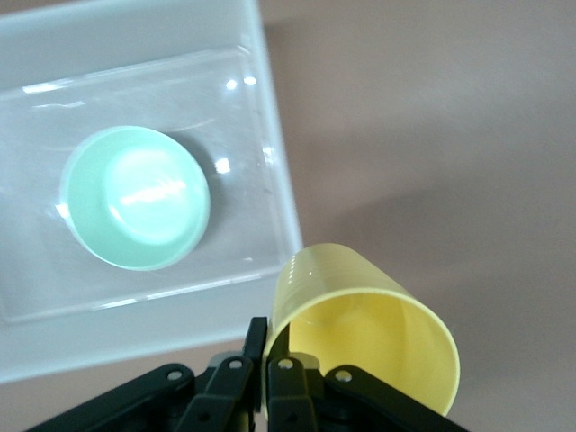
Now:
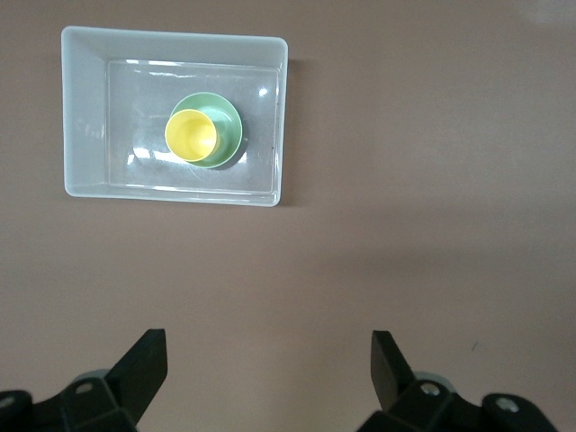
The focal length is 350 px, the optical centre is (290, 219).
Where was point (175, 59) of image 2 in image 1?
[54, 78]
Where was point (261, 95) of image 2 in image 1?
[223, 104]
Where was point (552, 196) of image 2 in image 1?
out of view
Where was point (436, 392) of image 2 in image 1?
on the gripper
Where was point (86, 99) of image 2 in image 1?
out of view
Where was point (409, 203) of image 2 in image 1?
[520, 226]
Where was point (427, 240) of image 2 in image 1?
[559, 278]
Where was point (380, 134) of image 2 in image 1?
[448, 121]
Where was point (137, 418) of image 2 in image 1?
on the gripper
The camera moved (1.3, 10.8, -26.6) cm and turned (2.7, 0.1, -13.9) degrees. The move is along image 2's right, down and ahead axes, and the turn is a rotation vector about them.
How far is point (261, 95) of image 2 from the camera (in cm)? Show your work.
Same point in image 1: (223, 104)
Lens distortion: small
Corrected for the turn = (223, 104) rotated by (-2.7, -0.1, 13.9) degrees = (251, 109)
Parallax in y = 109 - 95 = 14 px
Pixels from centre = 109 - 219 = -110 px
Depth = (focal length * move down - pixels from centre * move ahead) / parallax = (350 * 10.8 - (-110) * (-26.6)) / 14 = (3780 - 2926) / 14 = 854 / 14 = 61.0 cm
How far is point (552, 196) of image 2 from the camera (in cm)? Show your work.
Same point in image 1: out of view, so can't triangulate
Depth by eye ~ 62.2 cm
